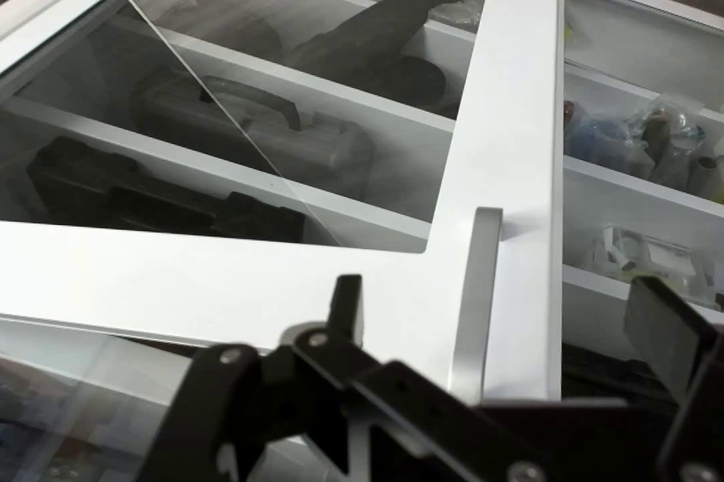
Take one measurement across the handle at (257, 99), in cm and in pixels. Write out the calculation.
Real size ≈ 14.7 cm
Edges: (208, 76), (300, 119)
Size in the image = √((300 - 208)² + (119 - 76)²) = 102 px
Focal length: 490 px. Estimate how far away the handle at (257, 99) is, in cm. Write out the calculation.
Depth = focal length · real size / size in the image = 490 · 14.7 / 102 = 70.6 cm
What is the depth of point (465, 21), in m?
0.894
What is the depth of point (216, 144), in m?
0.658
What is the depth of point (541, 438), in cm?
8.7
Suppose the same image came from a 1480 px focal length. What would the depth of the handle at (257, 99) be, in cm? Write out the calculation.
Depth = focal length · real size / size in the image = 1480 · 14.7 / 102 = 213.3 cm
